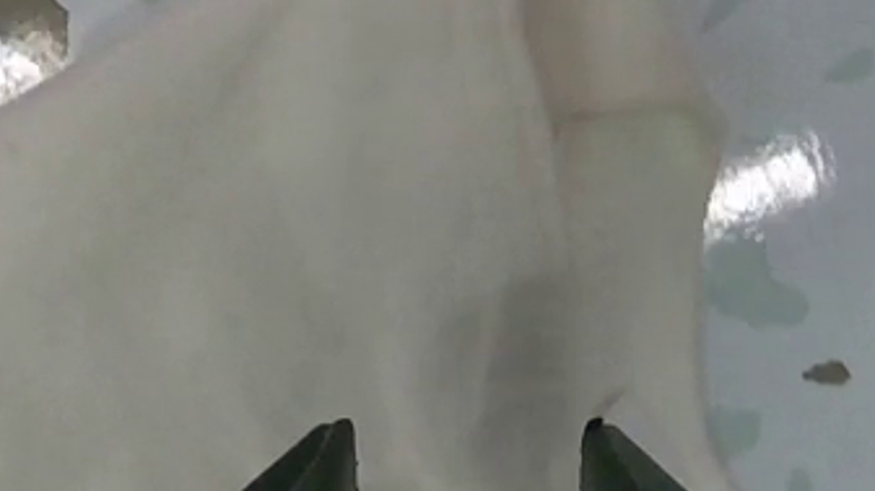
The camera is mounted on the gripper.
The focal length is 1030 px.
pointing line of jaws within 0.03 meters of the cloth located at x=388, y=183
Yes

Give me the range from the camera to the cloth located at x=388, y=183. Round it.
Roughly 0.17 meters

